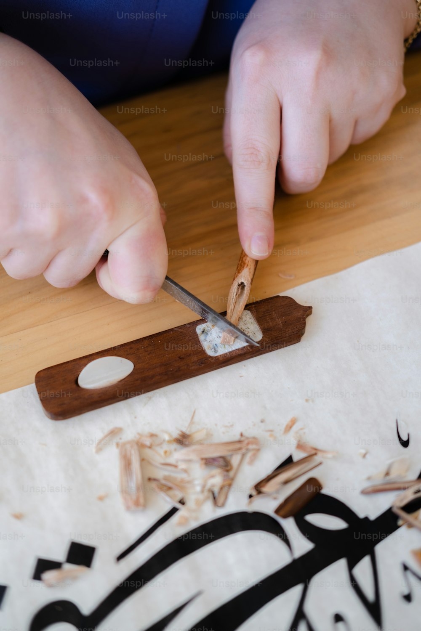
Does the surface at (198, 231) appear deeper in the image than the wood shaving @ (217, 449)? Yes
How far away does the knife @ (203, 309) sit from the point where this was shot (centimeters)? 33.0 cm
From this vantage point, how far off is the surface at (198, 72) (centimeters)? 45.7 cm
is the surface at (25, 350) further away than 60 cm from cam No
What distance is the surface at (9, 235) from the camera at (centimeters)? 29.9 cm
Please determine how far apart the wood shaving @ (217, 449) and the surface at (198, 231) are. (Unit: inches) 5.2 in
